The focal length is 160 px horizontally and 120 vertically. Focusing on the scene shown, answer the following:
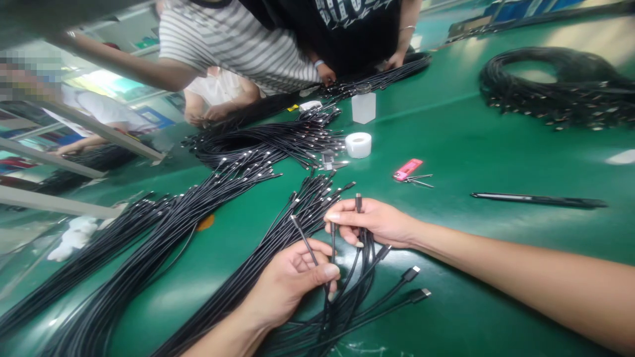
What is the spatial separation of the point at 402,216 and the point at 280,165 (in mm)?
350

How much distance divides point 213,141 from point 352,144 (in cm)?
48.3

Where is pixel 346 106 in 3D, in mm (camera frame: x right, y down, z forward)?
(105, -393, 635)

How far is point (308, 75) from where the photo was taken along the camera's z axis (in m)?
0.752

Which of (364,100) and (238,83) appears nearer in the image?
(364,100)

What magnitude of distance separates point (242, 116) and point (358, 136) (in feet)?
2.020

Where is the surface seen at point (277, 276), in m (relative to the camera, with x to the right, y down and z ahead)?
(-0.052, 0.154, 0.190)

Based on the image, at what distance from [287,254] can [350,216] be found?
0.110 m

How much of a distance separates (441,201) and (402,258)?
14.8 centimetres

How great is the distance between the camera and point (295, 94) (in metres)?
0.814

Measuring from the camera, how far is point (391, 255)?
239mm

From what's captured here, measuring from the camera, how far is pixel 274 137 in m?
0.480

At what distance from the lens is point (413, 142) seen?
41.8 cm

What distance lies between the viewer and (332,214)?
0.223 m

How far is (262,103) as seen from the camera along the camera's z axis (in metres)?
0.794

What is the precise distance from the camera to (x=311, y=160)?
430 mm

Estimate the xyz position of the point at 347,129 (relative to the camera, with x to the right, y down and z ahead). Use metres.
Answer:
(0.089, -0.214, 0.502)

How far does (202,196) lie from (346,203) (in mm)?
361

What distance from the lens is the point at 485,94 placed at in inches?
18.87
